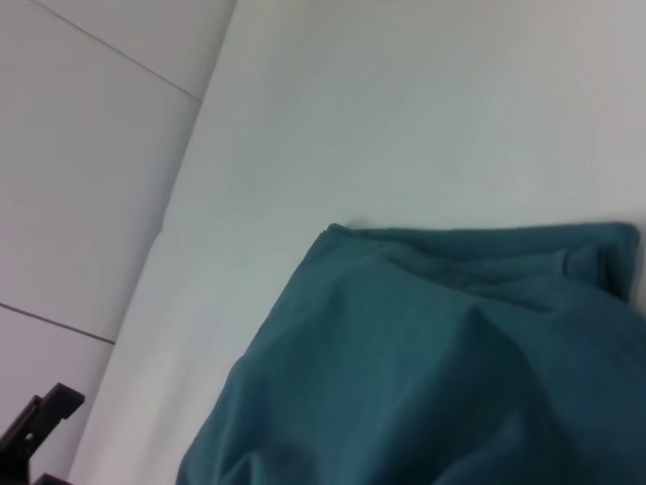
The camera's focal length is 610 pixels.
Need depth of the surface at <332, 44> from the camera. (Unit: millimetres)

615 mm

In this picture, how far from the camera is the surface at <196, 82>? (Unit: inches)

37.4 in

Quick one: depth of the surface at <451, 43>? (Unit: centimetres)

43.8 cm

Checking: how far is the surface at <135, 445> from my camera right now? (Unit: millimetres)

597 mm

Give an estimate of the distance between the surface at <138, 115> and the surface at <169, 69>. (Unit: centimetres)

9.4 cm

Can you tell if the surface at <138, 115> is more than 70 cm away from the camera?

Yes

